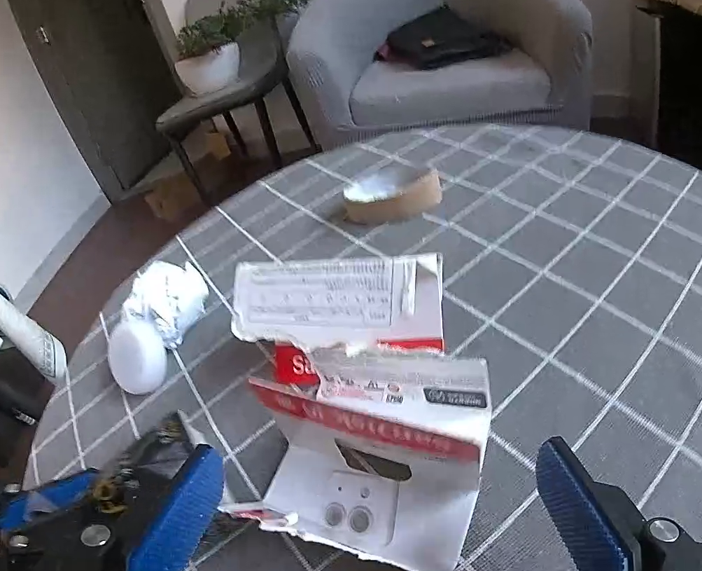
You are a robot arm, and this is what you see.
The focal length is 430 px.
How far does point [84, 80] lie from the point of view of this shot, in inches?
73.1 inches
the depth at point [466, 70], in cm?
94.5 centimeters
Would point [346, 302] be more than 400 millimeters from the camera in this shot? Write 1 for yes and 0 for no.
0
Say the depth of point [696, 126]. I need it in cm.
102.0 centimeters
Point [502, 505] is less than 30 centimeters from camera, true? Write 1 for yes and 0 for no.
1
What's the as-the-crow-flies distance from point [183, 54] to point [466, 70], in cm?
85.2 centimeters
